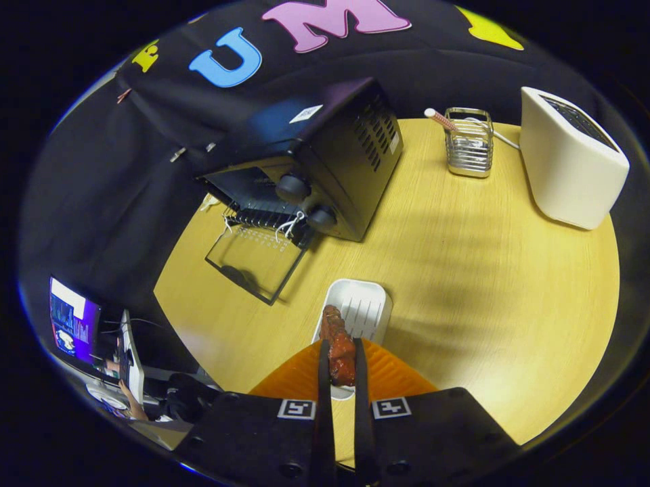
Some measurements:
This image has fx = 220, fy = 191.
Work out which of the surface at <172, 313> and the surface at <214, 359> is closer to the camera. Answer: surface at <214, 359>
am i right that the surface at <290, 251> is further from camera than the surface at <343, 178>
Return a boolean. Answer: true
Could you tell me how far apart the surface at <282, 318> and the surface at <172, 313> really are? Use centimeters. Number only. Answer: 43.4
